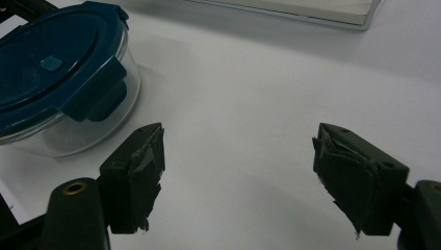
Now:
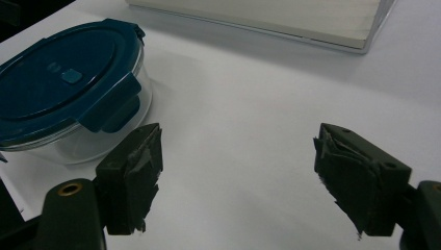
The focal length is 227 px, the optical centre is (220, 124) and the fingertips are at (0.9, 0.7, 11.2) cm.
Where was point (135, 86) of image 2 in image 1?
[120, 71]
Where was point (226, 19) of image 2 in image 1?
out of view
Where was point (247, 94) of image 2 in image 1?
[240, 77]
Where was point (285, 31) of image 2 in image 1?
[280, 9]
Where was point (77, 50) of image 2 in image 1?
[56, 36]
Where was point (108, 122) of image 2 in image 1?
[93, 110]
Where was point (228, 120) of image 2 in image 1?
[222, 106]
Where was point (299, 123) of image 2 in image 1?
[296, 107]
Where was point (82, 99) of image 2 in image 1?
[63, 87]
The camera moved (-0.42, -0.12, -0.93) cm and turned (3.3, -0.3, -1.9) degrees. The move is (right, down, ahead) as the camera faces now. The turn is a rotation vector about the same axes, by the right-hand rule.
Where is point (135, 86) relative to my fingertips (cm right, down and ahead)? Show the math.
Match in image 1: (120, 71)
Lens distortion: small
With the camera's turn undone = (120, 71) rotated by (-3.3, 0.3, 1.9) degrees = (124, 82)
Disparity in x = 124 - 135 = -11 px
Pixels from centre = 124 - 220 = -96 px
Depth = (focal length × move right - pixels from centre × move ahead) / disparity = (227 × (-0.42) - (-96) × (-0.93)) / (-11) = (-95.34 - 89.28) / (-11) = -184.62 / (-11) = 16.8 cm
Right of the camera = (x - centre x) × depth / focal length = (135 - 220) × 16.8 / 227 = -6.3 cm
Down from the camera = (y - centre y) × depth / focal length = (86 - 124) × 16.8 / 227 = -2.8 cm
Offset = (right, down, depth) - fingertips = (-6.3, -2.8, 16.8) - (0.9, 0.7, 11.2) = (-7.2, -3.5, 5.6) cm
Between the fingers? no
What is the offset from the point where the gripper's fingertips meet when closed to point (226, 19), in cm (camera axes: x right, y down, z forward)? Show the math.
Match in image 1: out of view, so can't triangulate
Depth by eye ≈ 29.8 cm
Right of the camera = (x - centre x) × depth / focal length = (226 - 220) × 29.8 / 227 = 0.8 cm
Down from the camera = (y - centre y) × depth / focal length = (19 - 124) × 29.8 / 227 = -13.8 cm
Offset = (right, down, depth) - fingertips = (0.8, -13.8, 29.8) - (0.9, 0.7, 11.2) = (-0.1, -14.5, 18.6) cm
Between the fingers? no
